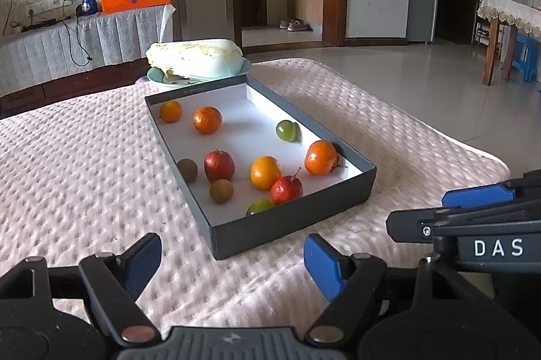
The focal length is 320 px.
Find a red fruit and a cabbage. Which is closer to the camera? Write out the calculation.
Red fruit: at (218, 164), depth ≈ 33.1 cm
Cabbage: at (213, 58), depth ≈ 54.7 cm
Comparison: 33.1 < 54.7
Answer: red fruit
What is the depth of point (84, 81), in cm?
172.1
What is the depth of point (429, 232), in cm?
14.6
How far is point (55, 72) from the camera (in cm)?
163.5
